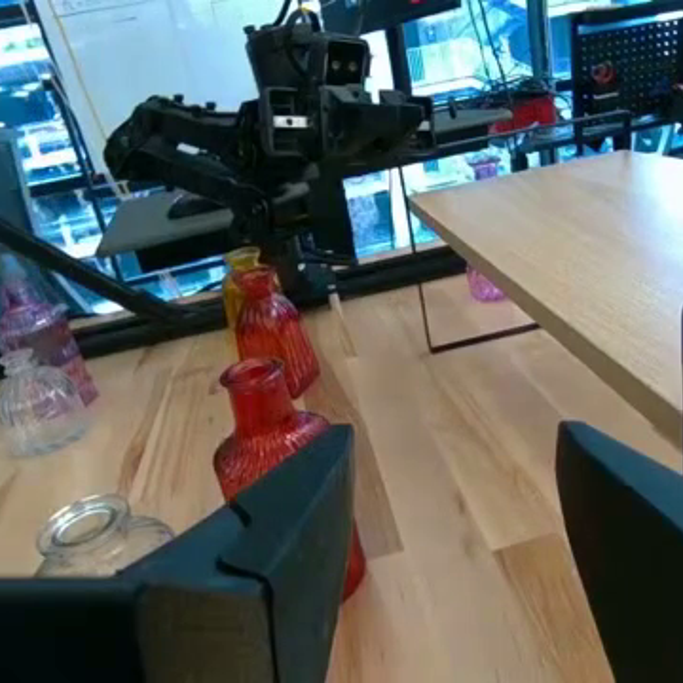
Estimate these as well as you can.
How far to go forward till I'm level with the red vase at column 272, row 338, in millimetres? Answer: ~392 millimetres
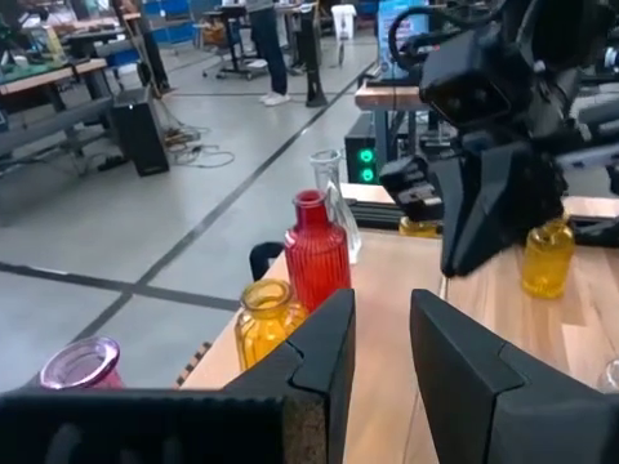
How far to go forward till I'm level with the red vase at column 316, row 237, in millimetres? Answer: ~250 millimetres
